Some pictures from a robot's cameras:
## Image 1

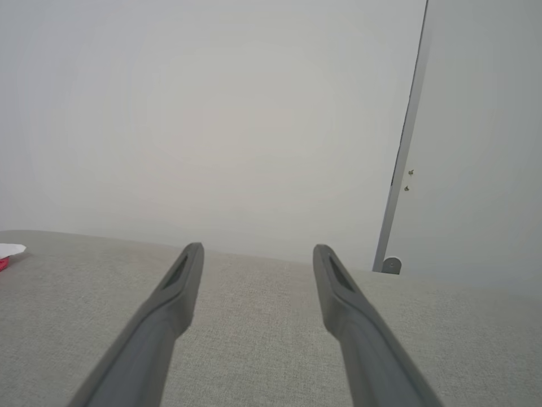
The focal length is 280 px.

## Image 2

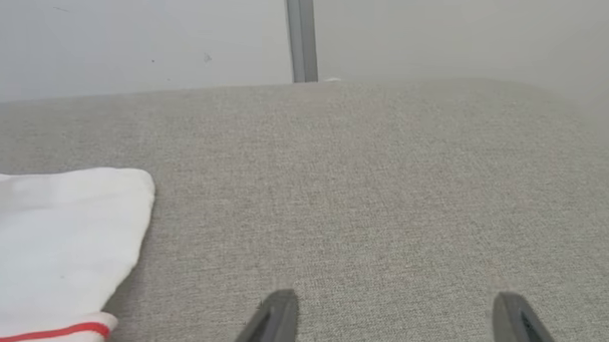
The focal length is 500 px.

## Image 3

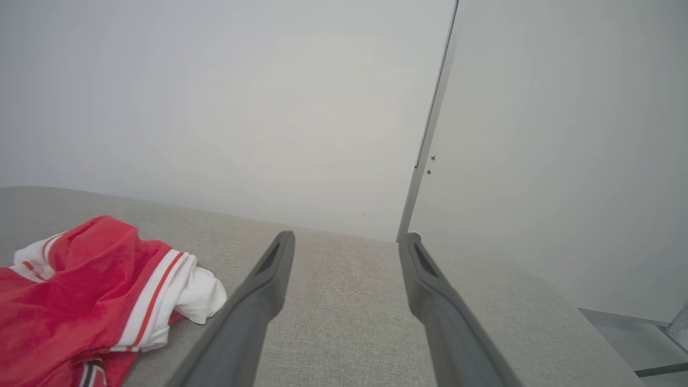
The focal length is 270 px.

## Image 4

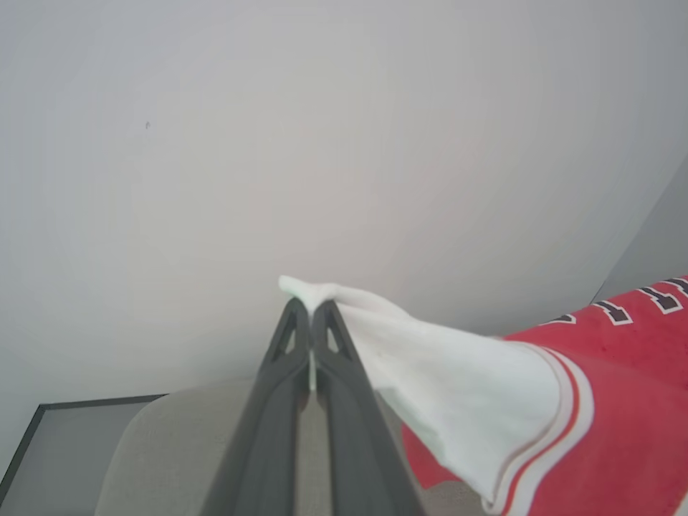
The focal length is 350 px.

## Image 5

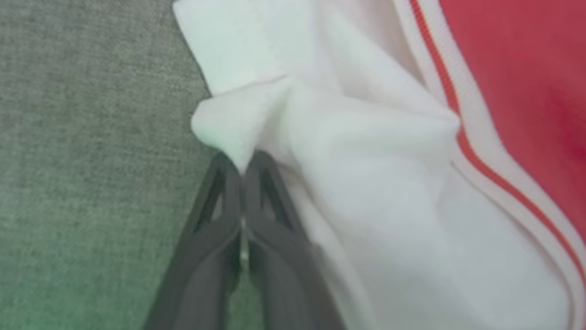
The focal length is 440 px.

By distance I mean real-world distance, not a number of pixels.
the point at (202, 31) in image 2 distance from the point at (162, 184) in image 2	39.6 cm.
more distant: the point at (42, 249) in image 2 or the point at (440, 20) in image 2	The point at (440, 20) in image 2.
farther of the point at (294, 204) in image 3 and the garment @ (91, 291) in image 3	The point at (294, 204) in image 3.
